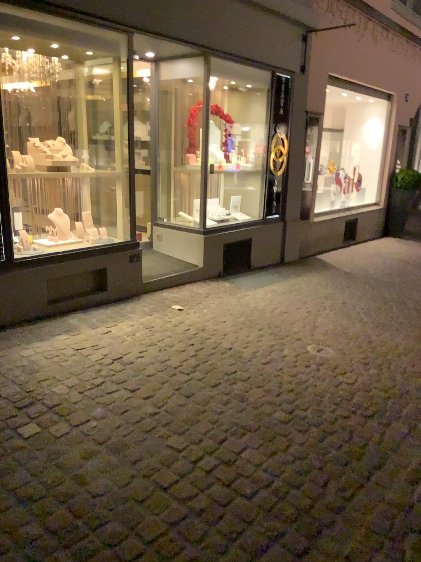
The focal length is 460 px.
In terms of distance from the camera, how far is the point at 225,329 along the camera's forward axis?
387 cm

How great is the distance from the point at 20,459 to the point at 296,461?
50.1 inches

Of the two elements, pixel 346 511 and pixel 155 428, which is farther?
pixel 155 428

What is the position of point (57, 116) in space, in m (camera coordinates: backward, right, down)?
(-4.28, -1.41, -1.46)

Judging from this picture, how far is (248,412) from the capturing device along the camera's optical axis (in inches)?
103

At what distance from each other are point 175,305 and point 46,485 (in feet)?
8.20

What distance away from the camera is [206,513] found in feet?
6.11

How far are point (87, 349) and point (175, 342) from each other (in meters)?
0.65

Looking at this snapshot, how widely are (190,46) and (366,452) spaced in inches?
156

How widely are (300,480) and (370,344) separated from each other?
2.03 metres

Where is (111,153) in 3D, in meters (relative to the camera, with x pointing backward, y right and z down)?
(-4.35, -0.91, -1.13)

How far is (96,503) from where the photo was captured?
6.07 ft

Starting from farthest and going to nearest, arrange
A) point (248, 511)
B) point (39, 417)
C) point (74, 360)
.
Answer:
point (74, 360) → point (39, 417) → point (248, 511)

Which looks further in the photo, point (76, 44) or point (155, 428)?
point (76, 44)

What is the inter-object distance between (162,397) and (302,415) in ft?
2.67

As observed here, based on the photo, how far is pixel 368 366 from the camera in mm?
3441

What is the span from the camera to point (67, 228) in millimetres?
4293

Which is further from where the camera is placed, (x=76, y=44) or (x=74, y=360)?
(x=76, y=44)

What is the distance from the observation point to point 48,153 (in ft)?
12.9

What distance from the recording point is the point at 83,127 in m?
4.43

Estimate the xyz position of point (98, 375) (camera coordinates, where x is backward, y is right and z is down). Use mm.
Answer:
(-2873, -686, 621)

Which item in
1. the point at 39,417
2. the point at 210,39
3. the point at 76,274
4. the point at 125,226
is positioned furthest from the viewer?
the point at 210,39

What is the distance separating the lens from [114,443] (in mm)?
2227
